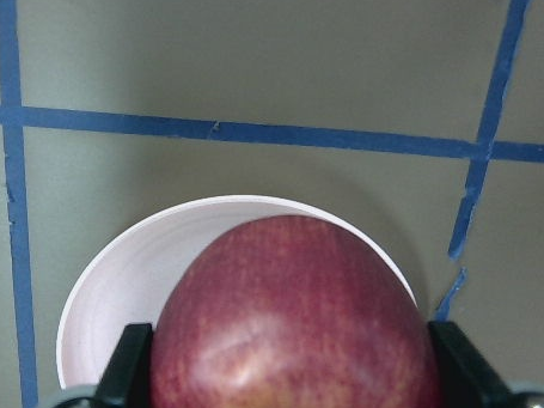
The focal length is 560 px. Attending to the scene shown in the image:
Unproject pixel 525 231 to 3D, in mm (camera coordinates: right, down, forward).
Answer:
(139, 15, 313)

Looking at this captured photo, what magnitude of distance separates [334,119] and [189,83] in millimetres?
74

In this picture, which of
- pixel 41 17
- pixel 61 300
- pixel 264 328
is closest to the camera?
pixel 264 328

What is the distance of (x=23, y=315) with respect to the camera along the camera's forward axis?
309 mm

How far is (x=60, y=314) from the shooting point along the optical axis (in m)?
0.31

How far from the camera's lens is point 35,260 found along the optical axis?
0.30 metres

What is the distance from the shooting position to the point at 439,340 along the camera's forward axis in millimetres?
142

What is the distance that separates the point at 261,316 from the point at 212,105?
17.6 cm

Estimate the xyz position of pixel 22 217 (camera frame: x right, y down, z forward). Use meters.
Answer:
(-0.131, 0.007, 0.289)

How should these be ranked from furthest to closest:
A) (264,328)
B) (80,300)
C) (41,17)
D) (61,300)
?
(61,300), (80,300), (41,17), (264,328)

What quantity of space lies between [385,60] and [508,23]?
0.06 metres

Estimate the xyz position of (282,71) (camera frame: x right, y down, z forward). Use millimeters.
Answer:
(5, -65, 273)

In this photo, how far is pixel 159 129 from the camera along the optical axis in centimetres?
27.8

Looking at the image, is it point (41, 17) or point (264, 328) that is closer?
point (264, 328)

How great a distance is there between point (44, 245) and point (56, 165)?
0.152 ft

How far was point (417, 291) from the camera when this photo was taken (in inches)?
12.67

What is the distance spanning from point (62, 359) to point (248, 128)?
155 mm

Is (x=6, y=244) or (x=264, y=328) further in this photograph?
(x=6, y=244)

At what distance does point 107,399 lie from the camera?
0.11 metres

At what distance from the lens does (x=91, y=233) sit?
0.29 metres

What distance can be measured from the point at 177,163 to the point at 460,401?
194 millimetres

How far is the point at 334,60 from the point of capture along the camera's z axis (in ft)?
0.90

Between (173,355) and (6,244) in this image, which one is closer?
(173,355)
